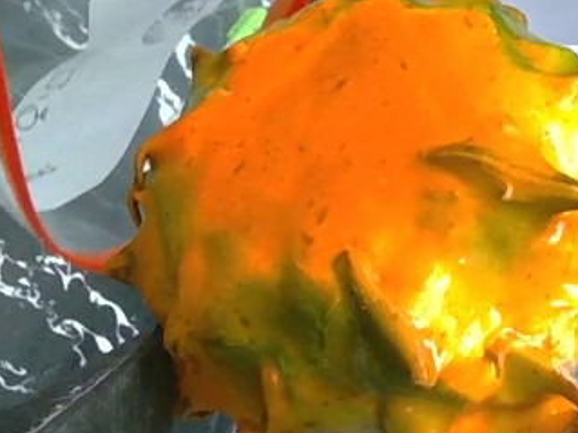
camera depth of pixel (443, 348): 0.102 meters
3D distance between pixel (363, 276) and pixel (254, 312): 0.018 meters
depth reading for pixel (363, 276): 0.102 meters
pixel (247, 105) distance to camera: 0.125 meters
pixel (40, 105) z distance from camera: 0.420 meters
farther item, pixel (254, 312) vs pixel (64, 71): pixel (64, 71)
